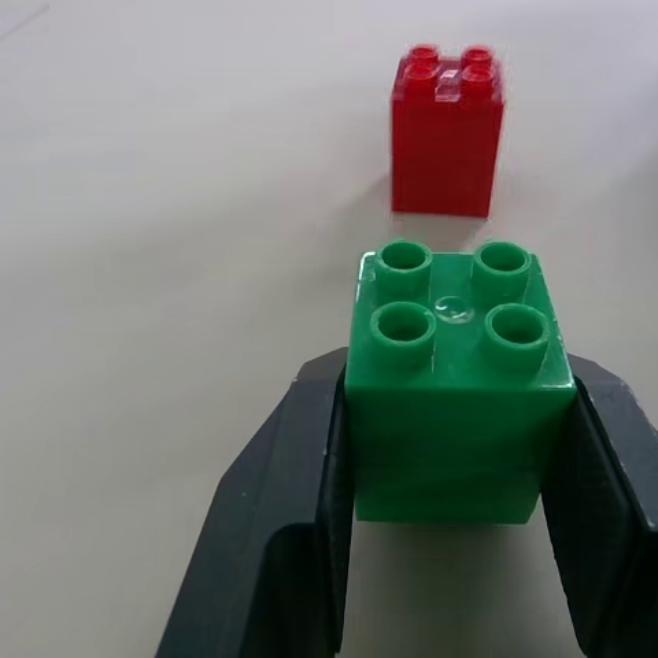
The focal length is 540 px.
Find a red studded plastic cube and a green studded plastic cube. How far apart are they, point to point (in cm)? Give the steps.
Red studded plastic cube: pixel (443, 133), depth ~ 16.0 cm
Green studded plastic cube: pixel (459, 399), depth ~ 7.6 cm
Difference in the image plane ~ 6.8 cm
Depth difference = 16.0 - 7.6 = 8.4 cm
Distance = sqrt(difference in the image plane**2 + depth difference**2) = sqrt(6.8**2 + 8.4**2) = 10.8 cm
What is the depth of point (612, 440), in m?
0.07
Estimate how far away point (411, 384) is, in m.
0.07
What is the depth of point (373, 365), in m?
0.08
